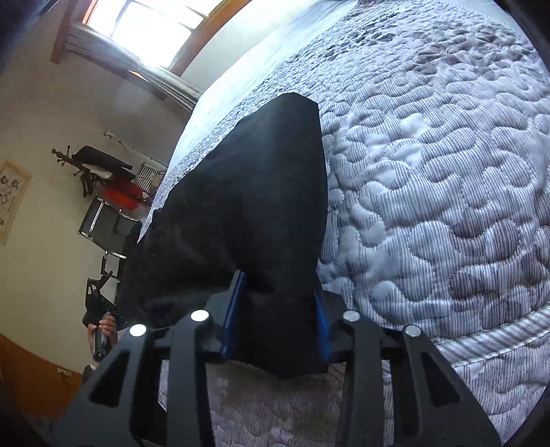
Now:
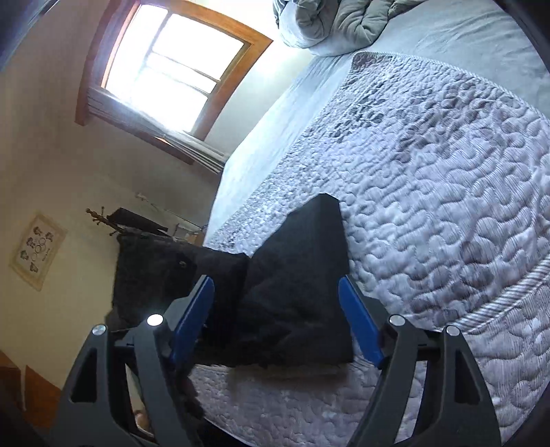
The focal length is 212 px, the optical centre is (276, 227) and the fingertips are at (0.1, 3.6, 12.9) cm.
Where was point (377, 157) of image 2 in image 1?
[385, 67]
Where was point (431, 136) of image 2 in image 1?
[465, 57]
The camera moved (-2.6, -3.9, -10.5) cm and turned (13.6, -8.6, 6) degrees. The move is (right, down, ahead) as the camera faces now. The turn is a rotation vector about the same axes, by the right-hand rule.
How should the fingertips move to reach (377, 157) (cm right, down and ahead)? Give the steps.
Match in image 1: (385, 67)
Lens distortion: too large to triangulate
Depth ≈ 27.5 cm
Right of the camera ≈ 14.8 cm
Down from the camera ≈ -10.2 cm
Offset = (right, down, depth) - fingertips = (14.8, -10.2, 27.5) - (0.1, 3.6, 12.9) = (14.7, -13.8, 14.6) cm
Between the fingers? no
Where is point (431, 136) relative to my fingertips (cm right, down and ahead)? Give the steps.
Match in image 1: (465, 57)
Lens distortion: too large to triangulate
Depth ≈ 19.4 cm
Right of the camera ≈ 19.5 cm
Down from the camera ≈ -11.3 cm
Offset = (right, down, depth) - fingertips = (19.5, -11.3, 19.4) - (0.1, 3.6, 12.9) = (19.4, -14.9, 6.5) cm
Between the fingers? no
